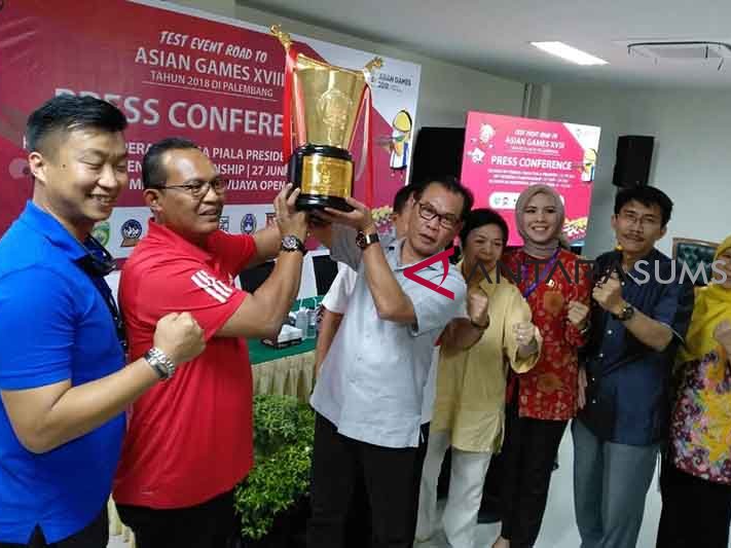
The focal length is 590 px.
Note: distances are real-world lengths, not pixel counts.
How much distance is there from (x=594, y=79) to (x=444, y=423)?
5.65 metres

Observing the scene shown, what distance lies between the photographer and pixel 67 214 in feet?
3.43

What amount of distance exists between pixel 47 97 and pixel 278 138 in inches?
54.0

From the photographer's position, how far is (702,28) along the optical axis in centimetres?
363

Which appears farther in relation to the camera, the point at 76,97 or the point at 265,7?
the point at 265,7

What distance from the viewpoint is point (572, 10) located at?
3.47 metres

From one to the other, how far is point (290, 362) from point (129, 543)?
99 cm

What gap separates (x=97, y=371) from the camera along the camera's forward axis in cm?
104

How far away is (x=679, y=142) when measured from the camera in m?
6.95

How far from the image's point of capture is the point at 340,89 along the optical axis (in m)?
1.46

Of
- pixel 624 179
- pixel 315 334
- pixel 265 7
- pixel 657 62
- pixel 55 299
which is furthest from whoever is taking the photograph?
pixel 624 179

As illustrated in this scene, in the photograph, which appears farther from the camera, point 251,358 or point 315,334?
point 315,334

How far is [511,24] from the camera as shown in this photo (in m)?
4.00

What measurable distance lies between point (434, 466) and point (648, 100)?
6372mm

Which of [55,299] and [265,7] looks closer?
[55,299]

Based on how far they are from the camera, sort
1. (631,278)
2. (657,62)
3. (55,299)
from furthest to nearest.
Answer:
1. (657,62)
2. (631,278)
3. (55,299)

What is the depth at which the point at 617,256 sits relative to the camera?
2039 mm

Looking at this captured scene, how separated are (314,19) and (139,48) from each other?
5.91 feet

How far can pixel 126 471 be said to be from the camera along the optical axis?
1.22 meters

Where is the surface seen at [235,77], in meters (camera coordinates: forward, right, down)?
(3.45, -0.75, -1.14)

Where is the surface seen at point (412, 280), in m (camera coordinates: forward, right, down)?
(1.63, 0.13, 0.02)

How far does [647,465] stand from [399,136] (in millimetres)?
3342

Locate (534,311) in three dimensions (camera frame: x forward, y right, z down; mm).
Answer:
(2056, 591, 130)
